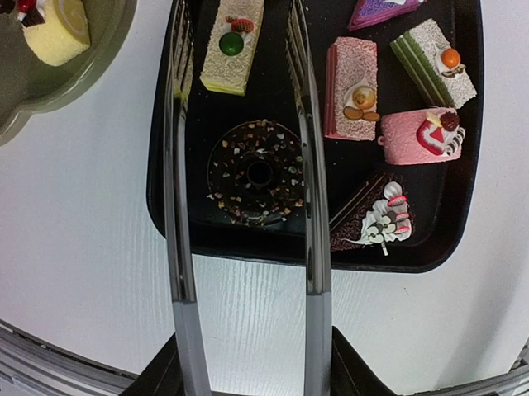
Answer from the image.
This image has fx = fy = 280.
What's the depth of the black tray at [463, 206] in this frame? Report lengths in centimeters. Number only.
18.3
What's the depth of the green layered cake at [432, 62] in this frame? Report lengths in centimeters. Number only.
15.3
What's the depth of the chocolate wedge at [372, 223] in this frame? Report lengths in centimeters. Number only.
17.1
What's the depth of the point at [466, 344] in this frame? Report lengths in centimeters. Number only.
23.7
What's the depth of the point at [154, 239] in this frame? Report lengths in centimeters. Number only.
21.2
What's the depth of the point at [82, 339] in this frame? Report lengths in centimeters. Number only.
23.5
